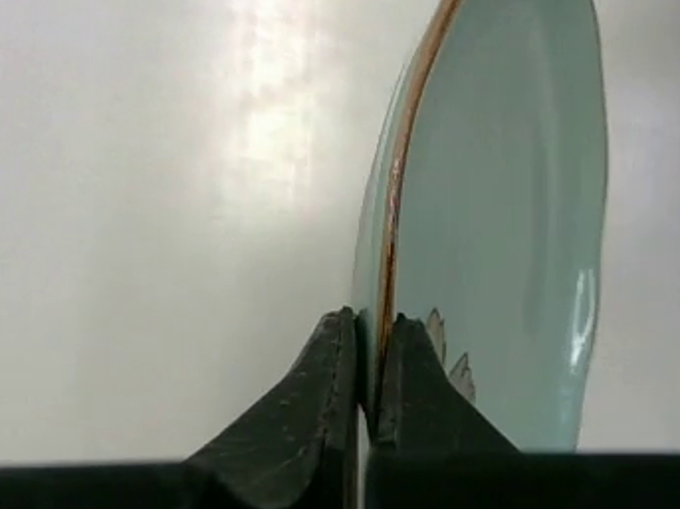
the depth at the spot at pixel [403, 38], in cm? 30.9 cm
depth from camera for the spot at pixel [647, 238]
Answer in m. 0.318 m
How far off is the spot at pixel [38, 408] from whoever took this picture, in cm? 30.3 cm
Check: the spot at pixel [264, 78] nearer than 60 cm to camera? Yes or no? yes
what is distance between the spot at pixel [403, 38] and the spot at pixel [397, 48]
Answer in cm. 0.5 cm
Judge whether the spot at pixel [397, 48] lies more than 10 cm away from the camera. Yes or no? yes
